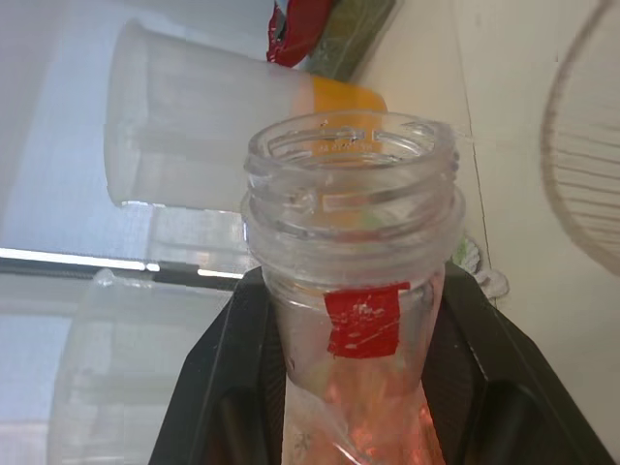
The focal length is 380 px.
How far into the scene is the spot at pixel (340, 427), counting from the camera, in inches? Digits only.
3.0

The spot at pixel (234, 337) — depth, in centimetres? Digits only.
6.2

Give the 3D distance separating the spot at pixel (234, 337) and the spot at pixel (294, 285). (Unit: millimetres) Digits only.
13

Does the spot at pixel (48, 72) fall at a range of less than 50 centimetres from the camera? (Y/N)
N.

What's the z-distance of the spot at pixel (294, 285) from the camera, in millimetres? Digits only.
64

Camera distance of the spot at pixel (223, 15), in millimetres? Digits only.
825

